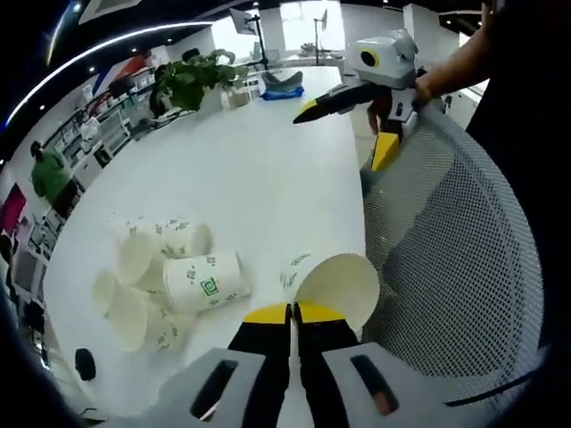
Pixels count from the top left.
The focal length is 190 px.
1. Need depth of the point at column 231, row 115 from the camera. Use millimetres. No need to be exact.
619
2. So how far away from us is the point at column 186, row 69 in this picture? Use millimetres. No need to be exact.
488
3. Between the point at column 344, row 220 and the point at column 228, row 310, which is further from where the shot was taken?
point at column 344, row 220
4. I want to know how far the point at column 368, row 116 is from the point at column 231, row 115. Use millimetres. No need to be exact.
544
